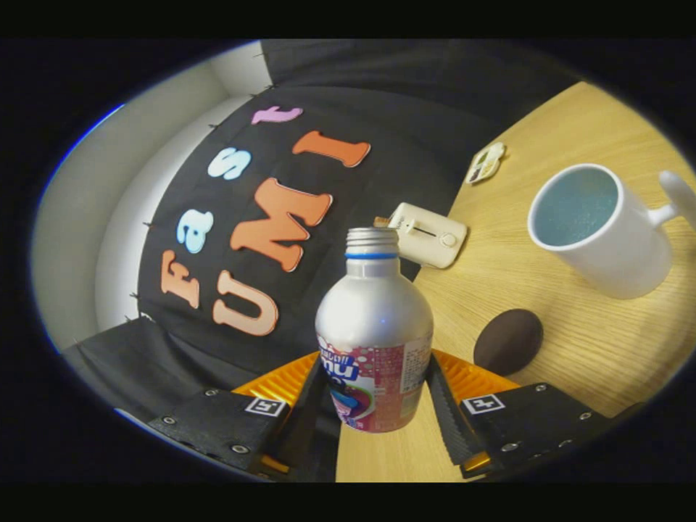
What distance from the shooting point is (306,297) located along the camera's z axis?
0.784 metres

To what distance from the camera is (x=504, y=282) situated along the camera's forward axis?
0.246 m

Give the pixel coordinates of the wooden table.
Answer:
(549, 326)

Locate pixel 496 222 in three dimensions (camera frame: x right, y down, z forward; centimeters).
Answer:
(23.4, -7.4, 32.2)

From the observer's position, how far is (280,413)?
6.8 cm

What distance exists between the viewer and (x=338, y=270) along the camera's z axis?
0.762 m

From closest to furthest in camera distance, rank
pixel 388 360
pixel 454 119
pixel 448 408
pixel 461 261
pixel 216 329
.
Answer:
pixel 448 408 → pixel 388 360 → pixel 461 261 → pixel 454 119 → pixel 216 329

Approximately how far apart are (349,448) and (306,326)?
0.494 m

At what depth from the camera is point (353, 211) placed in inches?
28.80

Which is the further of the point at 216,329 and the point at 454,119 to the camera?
the point at 216,329

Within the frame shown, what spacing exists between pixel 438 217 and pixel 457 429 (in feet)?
1.377

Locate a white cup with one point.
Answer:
(602,235)

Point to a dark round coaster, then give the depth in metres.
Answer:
(507, 340), 0.194 metres

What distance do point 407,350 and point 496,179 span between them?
1.421ft

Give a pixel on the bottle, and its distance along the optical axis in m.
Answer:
(374,340), 0.097 m

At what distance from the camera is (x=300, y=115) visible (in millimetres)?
701

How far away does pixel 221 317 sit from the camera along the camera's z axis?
2.721ft

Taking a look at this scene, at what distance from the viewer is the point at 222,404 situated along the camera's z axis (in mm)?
67

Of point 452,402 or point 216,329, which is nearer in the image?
point 452,402

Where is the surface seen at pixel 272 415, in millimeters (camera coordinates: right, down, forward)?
(-29, 63, 66)

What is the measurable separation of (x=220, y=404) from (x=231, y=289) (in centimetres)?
83.7
